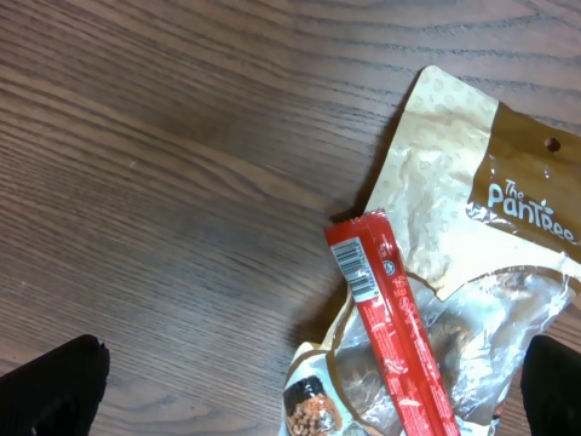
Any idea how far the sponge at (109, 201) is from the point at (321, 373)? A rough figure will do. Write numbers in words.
not visible
what depth is the point at (519, 279) at
A rough figure will do. Write numbers in words.
twenty centimetres
How far away from the viewer does the point at (444, 397) sit? A rough figure will do. Write numbers in words.
twenty centimetres
Where in the image can you see the tan pouch?
(501, 230)
How far does the camera sit from the red stick pack? A rough figure will do. Write numbers in words.
twenty centimetres
